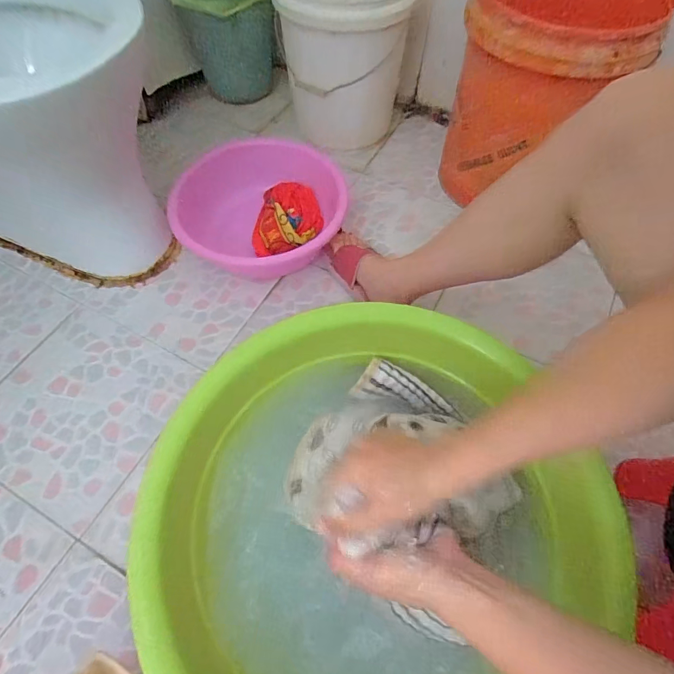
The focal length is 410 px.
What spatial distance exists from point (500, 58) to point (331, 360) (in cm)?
53.8

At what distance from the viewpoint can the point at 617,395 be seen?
0.316 metres

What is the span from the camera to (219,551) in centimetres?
44.9

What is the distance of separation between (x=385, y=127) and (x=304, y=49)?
420mm

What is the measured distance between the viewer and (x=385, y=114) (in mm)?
1072

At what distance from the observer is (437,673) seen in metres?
0.407

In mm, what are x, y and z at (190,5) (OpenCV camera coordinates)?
(-304, -685, 845)

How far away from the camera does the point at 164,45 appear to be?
0.922 meters

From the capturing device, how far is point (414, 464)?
0.358 meters

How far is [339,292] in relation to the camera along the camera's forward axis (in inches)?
31.29

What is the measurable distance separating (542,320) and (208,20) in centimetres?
93.4

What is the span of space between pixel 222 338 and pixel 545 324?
1.975ft

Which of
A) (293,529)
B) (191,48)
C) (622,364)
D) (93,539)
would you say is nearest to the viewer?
(622,364)

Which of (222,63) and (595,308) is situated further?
(222,63)

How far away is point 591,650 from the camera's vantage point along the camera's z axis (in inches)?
10.82

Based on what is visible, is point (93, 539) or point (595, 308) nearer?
point (93, 539)

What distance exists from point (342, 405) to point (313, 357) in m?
0.079

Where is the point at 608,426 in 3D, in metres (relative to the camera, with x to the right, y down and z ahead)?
(0.209, 0.069, 0.314)

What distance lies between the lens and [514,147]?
76.1cm

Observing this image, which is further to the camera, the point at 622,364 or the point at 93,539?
the point at 93,539

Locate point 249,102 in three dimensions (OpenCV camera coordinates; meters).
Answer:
(-0.233, -0.629, 1.094)

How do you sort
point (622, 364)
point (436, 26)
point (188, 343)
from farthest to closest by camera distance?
point (436, 26) → point (188, 343) → point (622, 364)

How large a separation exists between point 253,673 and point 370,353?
369mm
